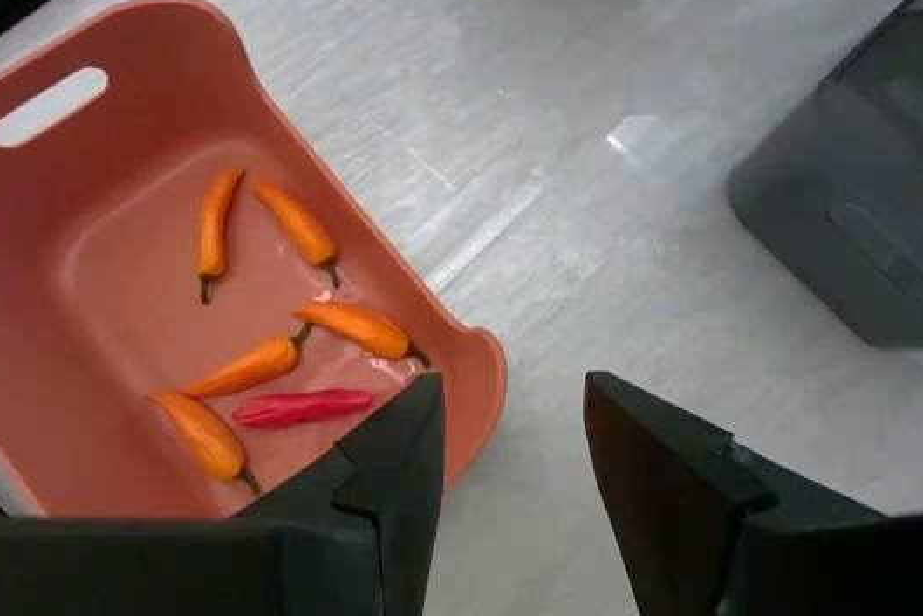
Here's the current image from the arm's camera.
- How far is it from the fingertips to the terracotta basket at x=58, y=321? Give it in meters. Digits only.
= 0.232
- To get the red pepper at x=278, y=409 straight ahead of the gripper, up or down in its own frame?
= down
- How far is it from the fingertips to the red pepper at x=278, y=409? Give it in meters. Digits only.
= 0.165
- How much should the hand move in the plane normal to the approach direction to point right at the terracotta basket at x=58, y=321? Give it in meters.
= left by 0.187; down by 0.034
